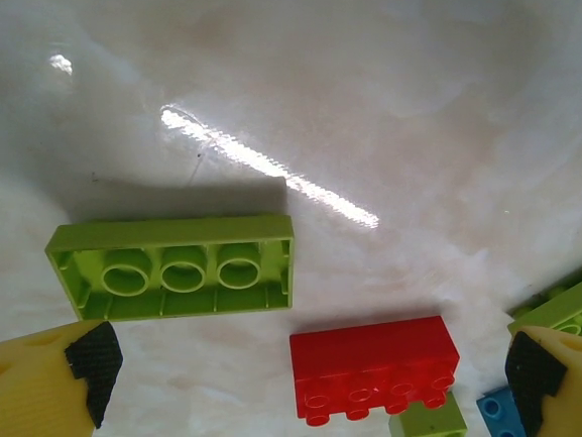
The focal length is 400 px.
Seen from the camera, the red studded plastic brick lies at a depth of 147 millimetres.
The maximum extent of the red studded plastic brick is roughly 63 millimetres.
The real width of the red studded plastic brick is roughly 32 millimetres.
The object referred to as the lime green lego near x=149, y=269 is roughly 64 millimetres long.
The red studded plastic brick near x=349, y=370 lies at a distance from the lime green lego near x=149, y=269 of about 82 millimetres.
From the viewpoint of this photo, the lime green lego near x=149, y=269 is 114 millimetres away.
